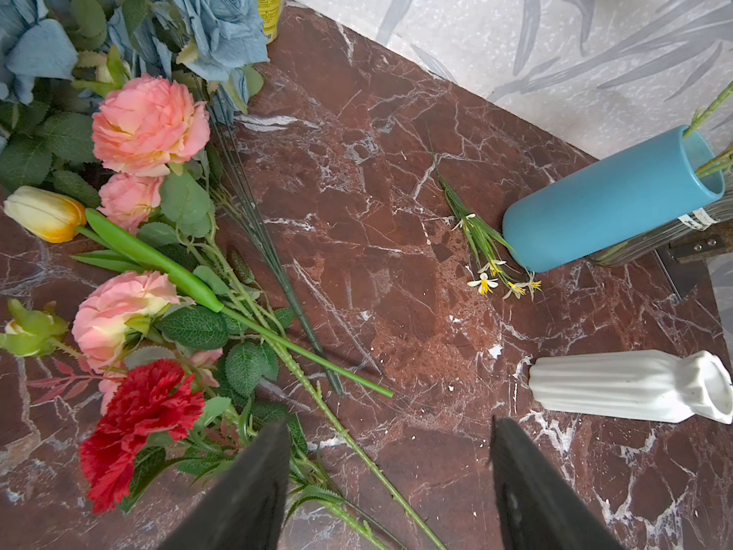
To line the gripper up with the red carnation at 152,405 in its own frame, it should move 135 millimeters to the left and 74 millimeters down.
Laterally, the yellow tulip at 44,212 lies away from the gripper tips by 249 millimeters to the left.
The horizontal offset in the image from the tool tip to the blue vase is 236 millimeters to the right.
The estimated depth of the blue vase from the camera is 334 millimeters.
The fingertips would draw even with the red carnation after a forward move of 70 millimeters.
